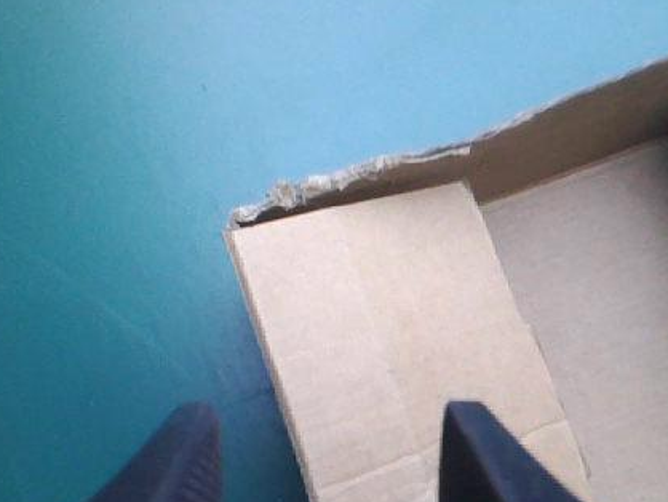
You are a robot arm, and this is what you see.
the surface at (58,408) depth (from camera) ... 13.7 in
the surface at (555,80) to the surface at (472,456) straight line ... 12.2 in
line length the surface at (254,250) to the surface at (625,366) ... 7.4 in
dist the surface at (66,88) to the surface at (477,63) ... 7.7 in
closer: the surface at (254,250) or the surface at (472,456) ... the surface at (472,456)
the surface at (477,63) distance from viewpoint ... 15.0 in
